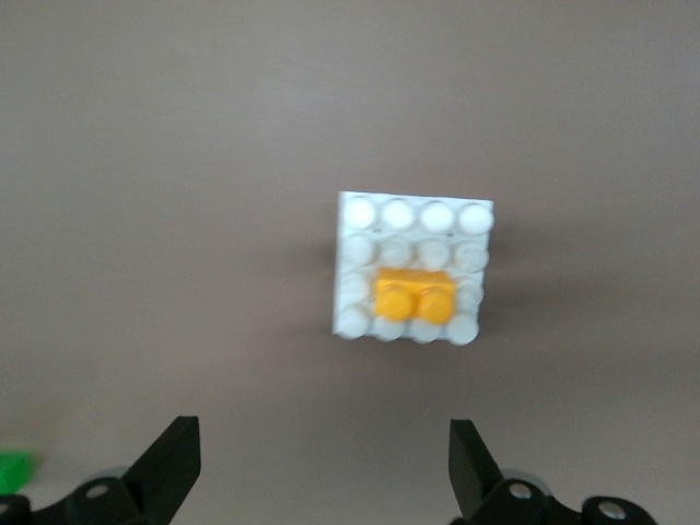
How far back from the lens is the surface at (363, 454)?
422 mm

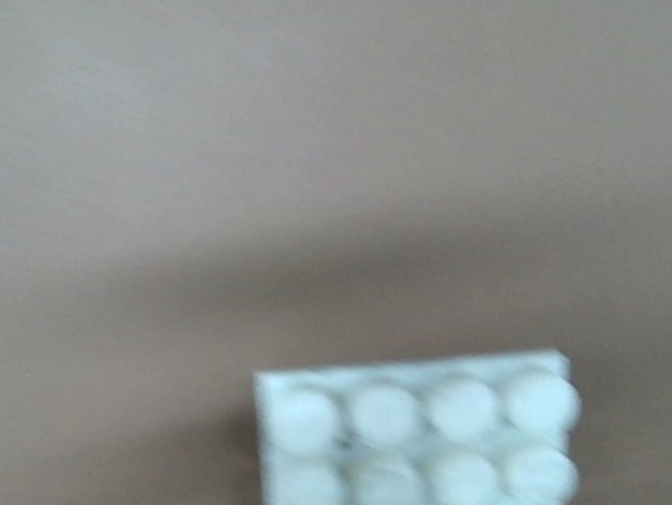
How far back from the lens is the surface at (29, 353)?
288 mm

